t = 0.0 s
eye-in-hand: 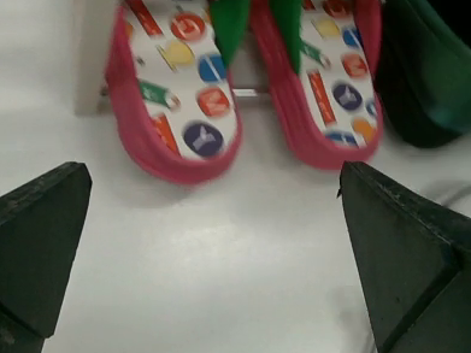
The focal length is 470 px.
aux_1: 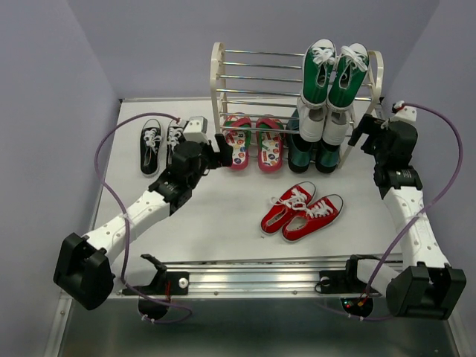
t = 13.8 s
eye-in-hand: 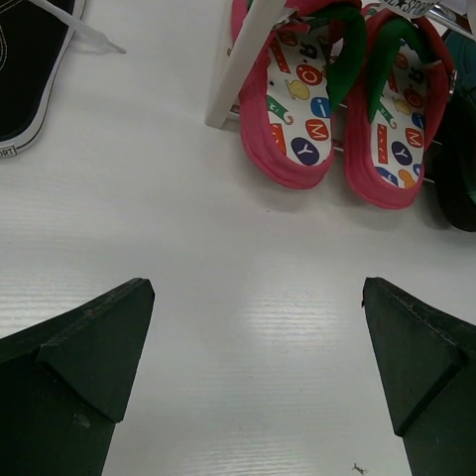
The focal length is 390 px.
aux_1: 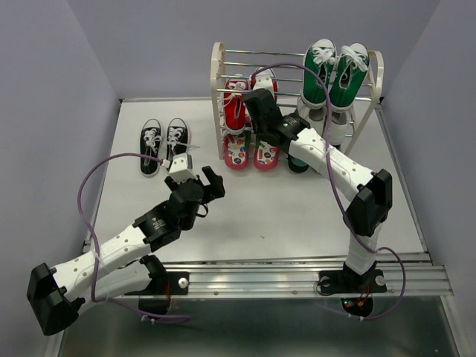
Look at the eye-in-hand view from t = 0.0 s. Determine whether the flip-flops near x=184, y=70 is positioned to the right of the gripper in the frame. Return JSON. {"result": false}
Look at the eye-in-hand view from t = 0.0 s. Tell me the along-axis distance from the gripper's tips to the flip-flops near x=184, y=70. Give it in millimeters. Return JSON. {"result_mm": 146}
